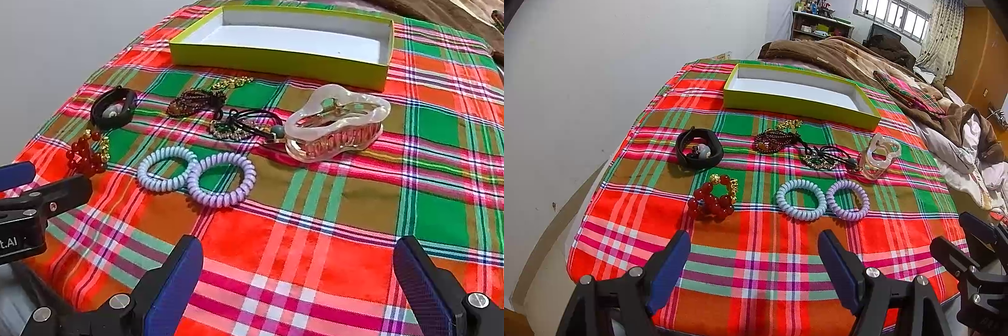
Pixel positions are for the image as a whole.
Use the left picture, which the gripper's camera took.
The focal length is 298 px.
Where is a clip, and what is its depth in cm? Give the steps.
Pixel: (336, 124)
Opposite edges: (284, 127), (388, 115)
Size in the image = sqrt((388 - 284)^2 + (127 - 115)^2) = 105 px
True size: about 8.5 cm
Distance from the camera = focal length * true size / size in the image = 298 * 8.5 / 105 = 24.1 cm
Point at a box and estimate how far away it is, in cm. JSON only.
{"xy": [284, 51], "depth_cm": 30.4}
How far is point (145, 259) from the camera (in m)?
0.181
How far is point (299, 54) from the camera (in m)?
0.302
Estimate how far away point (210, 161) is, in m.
0.230
